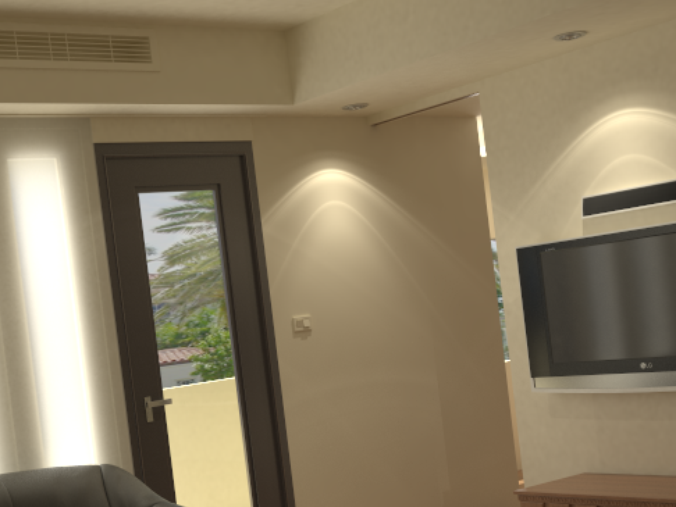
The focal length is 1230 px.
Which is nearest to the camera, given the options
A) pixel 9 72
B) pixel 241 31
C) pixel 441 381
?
pixel 9 72

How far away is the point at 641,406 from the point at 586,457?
0.45 meters

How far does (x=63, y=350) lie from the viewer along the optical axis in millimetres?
5979

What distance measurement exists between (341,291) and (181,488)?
1.54 meters

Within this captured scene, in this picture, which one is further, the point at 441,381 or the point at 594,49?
the point at 441,381

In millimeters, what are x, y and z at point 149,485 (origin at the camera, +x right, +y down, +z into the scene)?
(-970, 1197, 6247)

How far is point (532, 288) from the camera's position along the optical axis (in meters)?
6.43

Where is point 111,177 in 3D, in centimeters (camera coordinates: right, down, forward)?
(-116, -39, 633)

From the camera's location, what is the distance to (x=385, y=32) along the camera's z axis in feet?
20.2

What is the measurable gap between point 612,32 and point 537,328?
1.49 meters

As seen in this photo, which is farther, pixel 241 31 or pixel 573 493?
pixel 241 31

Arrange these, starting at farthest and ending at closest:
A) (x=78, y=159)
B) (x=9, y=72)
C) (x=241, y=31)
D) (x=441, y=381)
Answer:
1. (x=441, y=381)
2. (x=241, y=31)
3. (x=78, y=159)
4. (x=9, y=72)

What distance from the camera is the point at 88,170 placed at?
620cm

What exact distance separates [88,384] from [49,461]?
0.44m

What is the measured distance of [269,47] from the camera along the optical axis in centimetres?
667

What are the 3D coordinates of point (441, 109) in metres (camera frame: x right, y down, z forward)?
(0.61, -0.86, 7.58)

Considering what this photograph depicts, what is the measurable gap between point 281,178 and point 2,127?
5.62 ft

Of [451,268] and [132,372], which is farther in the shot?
[451,268]

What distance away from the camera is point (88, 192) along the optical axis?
618 cm

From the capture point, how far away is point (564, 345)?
629 centimetres

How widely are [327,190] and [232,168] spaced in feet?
2.15

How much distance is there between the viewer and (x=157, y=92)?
6.18m

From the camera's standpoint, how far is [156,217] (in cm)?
651
